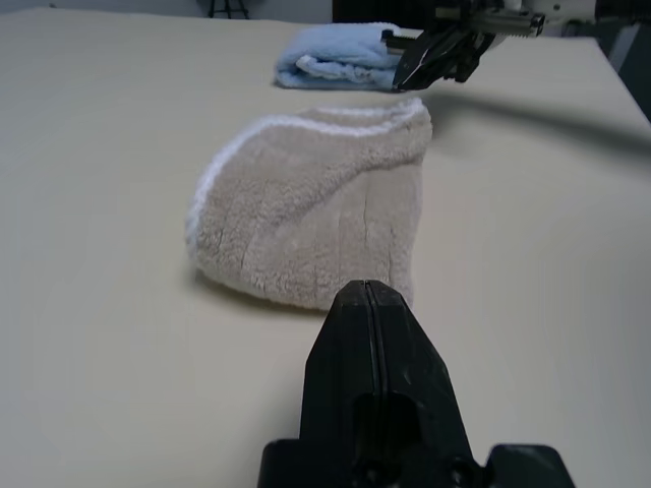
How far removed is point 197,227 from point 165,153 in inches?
7.90

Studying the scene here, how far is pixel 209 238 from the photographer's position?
8.52 inches

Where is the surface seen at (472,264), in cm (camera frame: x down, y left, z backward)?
(1.1, -9.6, -26.0)

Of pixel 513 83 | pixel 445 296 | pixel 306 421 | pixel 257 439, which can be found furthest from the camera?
pixel 513 83

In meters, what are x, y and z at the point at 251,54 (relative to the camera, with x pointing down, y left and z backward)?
(-0.302, 0.113, -0.619)

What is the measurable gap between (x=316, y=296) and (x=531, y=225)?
0.18 metres

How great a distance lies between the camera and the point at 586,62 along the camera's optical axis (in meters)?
0.56

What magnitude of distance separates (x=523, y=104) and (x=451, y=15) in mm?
175

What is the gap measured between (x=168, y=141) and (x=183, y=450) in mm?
313

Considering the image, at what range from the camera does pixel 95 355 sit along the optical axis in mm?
210

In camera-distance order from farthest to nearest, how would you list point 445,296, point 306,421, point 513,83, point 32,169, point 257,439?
point 513,83, point 32,169, point 445,296, point 257,439, point 306,421

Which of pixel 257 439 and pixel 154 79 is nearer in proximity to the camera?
pixel 257 439

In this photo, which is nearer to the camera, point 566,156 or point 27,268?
point 27,268

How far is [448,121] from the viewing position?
427mm

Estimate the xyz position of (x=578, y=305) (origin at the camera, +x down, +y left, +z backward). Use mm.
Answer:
(33, -149, -233)

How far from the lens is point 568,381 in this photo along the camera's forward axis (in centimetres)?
19.7

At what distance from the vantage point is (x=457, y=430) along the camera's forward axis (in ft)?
0.24

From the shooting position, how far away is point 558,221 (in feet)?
0.96

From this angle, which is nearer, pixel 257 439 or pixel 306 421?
pixel 306 421

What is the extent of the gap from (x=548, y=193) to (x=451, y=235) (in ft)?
0.34

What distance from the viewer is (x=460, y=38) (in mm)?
341

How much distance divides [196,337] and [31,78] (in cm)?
55.6

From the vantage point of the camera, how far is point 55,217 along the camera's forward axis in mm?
306
